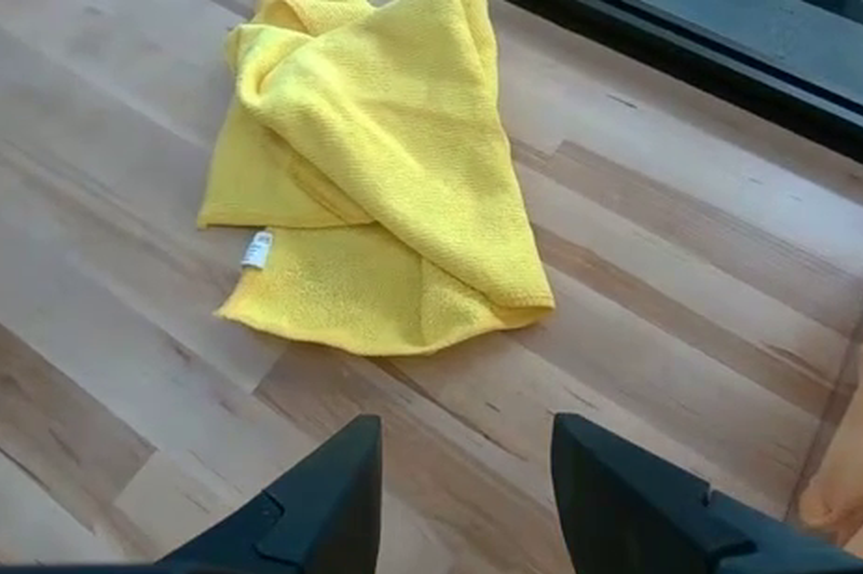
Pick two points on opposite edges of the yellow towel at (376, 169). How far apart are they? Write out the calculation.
Physical span ≈ 16.0 cm
Opposite edges: (204, 206), (508, 142)
Apparent span = √((508 - 204)² + (206 - 142)²) = 311 px
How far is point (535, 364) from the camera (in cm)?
28.3
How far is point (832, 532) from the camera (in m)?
0.226
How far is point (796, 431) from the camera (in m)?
0.266
